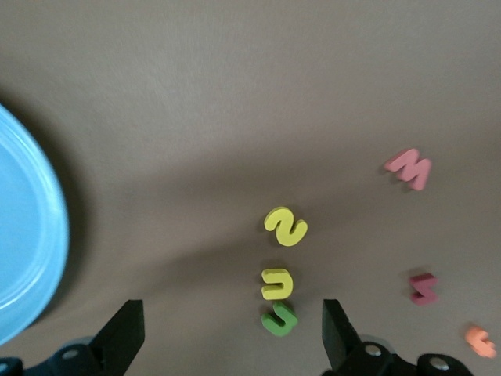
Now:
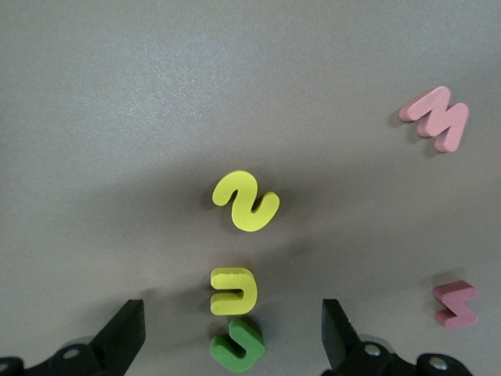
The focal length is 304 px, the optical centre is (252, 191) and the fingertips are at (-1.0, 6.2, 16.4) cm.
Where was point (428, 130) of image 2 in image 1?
[404, 177]
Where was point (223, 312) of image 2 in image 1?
[271, 298]
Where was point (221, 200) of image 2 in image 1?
[270, 227]
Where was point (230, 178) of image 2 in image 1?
[276, 213]
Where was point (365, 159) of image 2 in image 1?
[362, 196]
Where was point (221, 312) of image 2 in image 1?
[270, 298]
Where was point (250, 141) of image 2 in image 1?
[288, 188]
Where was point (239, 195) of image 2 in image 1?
[282, 223]
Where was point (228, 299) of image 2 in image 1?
[274, 289]
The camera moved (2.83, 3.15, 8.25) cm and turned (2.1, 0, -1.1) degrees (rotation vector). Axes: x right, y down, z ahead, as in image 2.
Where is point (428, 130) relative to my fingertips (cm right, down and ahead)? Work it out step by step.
Same point in image 1: (404, 177)
Lens distortion: small
Without the rotation = (404, 177) rotated by (-2.1, 0, 1.1) degrees = (404, 191)
Disparity in y = 191 - 130 = 61 px
Pixels from centre = 191 - 191 = 0 px
Depth = (focal length · move down - pixels from centre · move ahead) / disparity = (304 · 3.15 - 0 · 8.25) / 61 = (957.6 - 0) / 61 = 957.6 / 61 = 15.7 cm
Right of the camera = (x - centre x) · depth / focal length = (428 - 252) · 15.7 / 304 = 9.1 cm
Down from the camera = (y - centre y) · depth / focal length = (130 - 191) · 15.7 / 304 = -3.2 cm
Offset = (right, down, depth) - fingertips = (9.1, -3.2, 15.7) - (-1.0, 6.2, 16.4) = (10.1, -9.4, -0.7) cm
Would closing now pinch that exact spot? no
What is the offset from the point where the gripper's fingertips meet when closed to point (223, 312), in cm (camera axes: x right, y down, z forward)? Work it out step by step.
Same point in image 1: (271, 298)
Lens distortion: small
Without the rotation = (271, 298) rotated by (-2.1, 0, 1.1) degrees = (269, 311)
Disparity in x = 269 - 223 = 46 px
Pixels from centre = 269 - 252 = 17 px
Depth = (focal length · move right - pixels from centre · move ahead) / disparity = (304 · 2.83 - 17 · 8.25) / 46 = (860.32 - 140.25) / 46 = 720.07 / 46 = 15.7 cm
Right of the camera = (x - centre x) · depth / focal length = (223 - 252) · 15.7 / 304 = -1.5 cm
Down from the camera = (y - centre y) · depth / focal length = (312 - 191) · 15.7 / 304 = 6.2 cm
Offset = (right, down, depth) - fingertips = (-1.5, 6.2, 15.7) - (-1.0, 6.2, 16.4) = (-0.5, 0.0, -0.7) cm
Would closing now pinch that exact spot? yes
